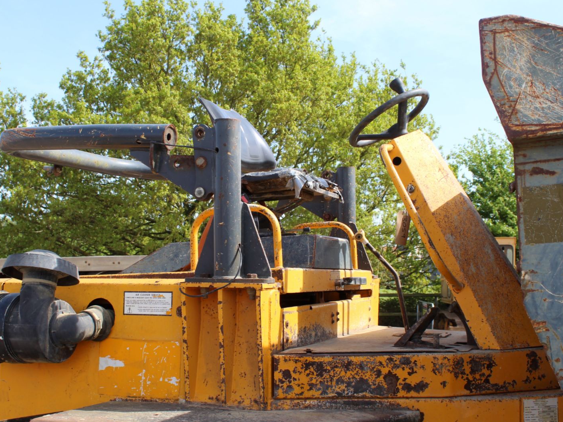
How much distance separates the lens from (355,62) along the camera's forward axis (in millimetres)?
18053

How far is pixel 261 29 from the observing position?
1747 cm

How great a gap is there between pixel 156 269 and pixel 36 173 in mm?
10160

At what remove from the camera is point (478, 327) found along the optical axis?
265 centimetres

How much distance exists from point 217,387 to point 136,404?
388 mm

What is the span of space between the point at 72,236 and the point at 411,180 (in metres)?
12.1

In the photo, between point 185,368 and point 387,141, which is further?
point 387,141

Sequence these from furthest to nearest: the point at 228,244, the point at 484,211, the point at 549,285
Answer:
the point at 484,211
the point at 228,244
the point at 549,285

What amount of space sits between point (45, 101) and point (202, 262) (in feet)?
44.3

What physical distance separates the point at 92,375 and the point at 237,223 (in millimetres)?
1025

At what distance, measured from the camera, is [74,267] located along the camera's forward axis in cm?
282

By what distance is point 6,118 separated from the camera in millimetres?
14096

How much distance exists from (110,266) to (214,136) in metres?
5.39

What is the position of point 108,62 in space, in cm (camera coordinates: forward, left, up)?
(1555, 448, 385)

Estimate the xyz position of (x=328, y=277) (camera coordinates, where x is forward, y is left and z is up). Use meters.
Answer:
(3.50, -0.27, -0.38)

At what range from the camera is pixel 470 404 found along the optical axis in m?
2.48

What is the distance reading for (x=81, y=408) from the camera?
2512 mm

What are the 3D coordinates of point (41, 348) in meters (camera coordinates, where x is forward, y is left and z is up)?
(2.65, 1.08, -0.62)

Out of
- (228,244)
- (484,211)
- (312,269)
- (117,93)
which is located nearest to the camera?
(228,244)

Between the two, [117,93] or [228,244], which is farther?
[117,93]

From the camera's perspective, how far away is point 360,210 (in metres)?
14.2

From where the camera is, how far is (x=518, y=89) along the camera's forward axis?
7.52 ft

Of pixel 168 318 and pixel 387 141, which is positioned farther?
pixel 387 141
